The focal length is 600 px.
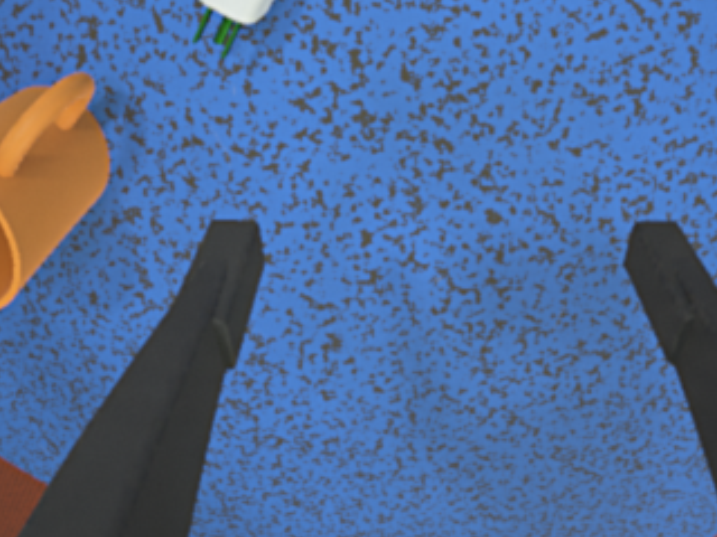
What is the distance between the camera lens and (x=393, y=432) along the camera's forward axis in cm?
36.4

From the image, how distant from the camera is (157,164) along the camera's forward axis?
0.270 meters

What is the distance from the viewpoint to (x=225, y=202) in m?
0.280

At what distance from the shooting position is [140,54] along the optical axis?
241 millimetres

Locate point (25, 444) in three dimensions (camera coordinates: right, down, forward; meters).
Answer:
(-0.256, 0.145, 0.410)

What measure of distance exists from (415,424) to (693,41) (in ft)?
0.854

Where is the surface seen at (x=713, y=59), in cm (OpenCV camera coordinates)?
(16.0, -8.9, 22.6)

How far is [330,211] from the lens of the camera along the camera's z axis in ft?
0.915

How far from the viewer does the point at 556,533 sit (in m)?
0.433

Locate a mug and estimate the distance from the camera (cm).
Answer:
[19, 195], 20.0 cm

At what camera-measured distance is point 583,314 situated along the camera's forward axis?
30.7cm

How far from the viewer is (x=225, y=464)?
393mm
